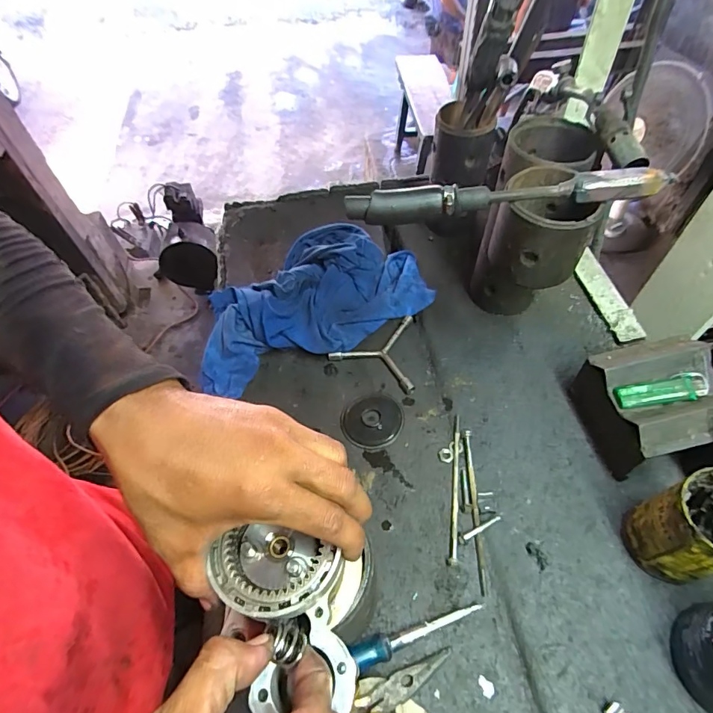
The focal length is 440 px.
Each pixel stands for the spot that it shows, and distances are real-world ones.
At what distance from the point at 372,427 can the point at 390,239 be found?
366 mm

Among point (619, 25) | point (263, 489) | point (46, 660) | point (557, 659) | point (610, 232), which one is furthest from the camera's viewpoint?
point (610, 232)

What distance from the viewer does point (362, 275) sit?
0.609 meters

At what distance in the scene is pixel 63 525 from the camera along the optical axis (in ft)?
1.129

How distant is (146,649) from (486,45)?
703 mm

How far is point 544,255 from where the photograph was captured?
0.396 m

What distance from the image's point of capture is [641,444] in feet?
1.356

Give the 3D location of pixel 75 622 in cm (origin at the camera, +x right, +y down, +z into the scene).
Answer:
(-21.2, 20.2, 33.3)

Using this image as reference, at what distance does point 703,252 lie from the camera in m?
0.611

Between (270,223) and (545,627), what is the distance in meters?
0.701

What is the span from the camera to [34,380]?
0.843 ft

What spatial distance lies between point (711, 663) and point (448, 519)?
0.234 m

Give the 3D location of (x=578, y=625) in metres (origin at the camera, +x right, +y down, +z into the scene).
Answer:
(0.206, 0.249, 0.397)

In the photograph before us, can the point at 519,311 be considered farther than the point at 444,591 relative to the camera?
Yes

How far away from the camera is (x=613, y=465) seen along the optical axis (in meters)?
0.473

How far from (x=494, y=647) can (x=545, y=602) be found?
64 mm

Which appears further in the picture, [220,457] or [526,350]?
[526,350]

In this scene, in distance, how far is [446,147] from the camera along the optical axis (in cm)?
59.8

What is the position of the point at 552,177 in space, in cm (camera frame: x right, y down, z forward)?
(19.0, -17.3, 42.3)

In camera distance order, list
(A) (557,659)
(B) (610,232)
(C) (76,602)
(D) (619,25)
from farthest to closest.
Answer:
(B) (610,232) > (D) (619,25) > (A) (557,659) > (C) (76,602)

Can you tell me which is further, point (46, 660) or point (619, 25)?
point (619, 25)

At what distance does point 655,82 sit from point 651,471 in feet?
5.515

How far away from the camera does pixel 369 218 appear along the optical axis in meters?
0.398
